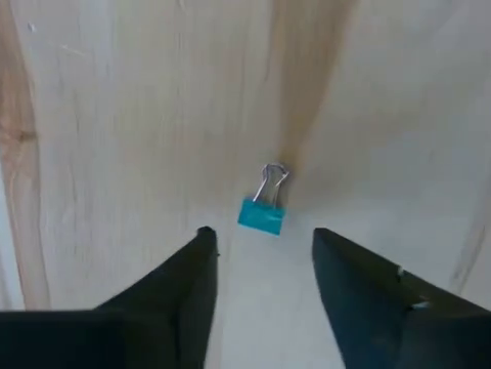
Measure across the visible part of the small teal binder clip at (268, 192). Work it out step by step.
True size ≈ 2.4 cm
Edges: (258, 228), (277, 163)
Size in pixels = √((277 − 258)² + (228 − 163)²) = 68 px
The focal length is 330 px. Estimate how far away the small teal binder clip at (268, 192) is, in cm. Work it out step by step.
Depth = focal length × true size / size in pixels = 330 × 2.4 / 68 = 11.6 cm
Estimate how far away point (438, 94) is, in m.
0.11
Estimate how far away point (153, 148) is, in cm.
11.6
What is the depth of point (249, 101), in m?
0.11
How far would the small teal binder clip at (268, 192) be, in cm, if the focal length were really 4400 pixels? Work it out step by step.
Depth = focal length × true size / size in pixels = 4400 × 2.4 / 68 = 155.3 cm
